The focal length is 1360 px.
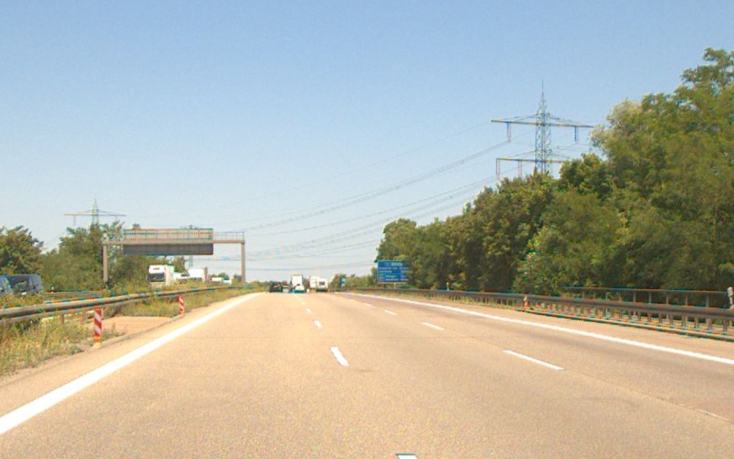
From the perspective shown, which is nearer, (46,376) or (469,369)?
(46,376)

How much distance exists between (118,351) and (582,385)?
33.4 feet

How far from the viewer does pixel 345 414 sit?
14737 mm

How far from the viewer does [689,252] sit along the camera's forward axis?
58177mm

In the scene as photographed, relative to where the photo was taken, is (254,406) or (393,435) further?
(254,406)

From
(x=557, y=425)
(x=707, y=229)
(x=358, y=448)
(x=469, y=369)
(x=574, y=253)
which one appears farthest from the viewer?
(x=574, y=253)

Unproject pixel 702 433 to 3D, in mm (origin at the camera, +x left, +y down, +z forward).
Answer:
(-3381, 1955, 13656)

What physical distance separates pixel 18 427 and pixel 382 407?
4.31m

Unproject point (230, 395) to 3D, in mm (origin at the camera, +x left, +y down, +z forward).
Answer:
(1715, 1996, 17060)

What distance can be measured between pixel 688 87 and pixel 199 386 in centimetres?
5690

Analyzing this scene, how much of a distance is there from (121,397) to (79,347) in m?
9.90

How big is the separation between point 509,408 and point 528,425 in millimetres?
1720

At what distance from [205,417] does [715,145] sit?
47123 mm

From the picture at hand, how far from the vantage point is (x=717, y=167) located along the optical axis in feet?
180

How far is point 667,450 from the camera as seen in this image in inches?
477

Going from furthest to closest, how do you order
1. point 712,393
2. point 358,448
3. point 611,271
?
1. point 611,271
2. point 712,393
3. point 358,448

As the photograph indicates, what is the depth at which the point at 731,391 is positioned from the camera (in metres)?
18.5

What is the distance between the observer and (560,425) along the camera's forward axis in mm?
14144

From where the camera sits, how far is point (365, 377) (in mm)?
20432

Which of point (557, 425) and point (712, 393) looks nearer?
point (557, 425)

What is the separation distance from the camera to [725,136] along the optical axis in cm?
6351

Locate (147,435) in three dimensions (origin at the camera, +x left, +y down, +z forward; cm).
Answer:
(208, 186, 1284)

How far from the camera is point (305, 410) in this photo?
1524 cm
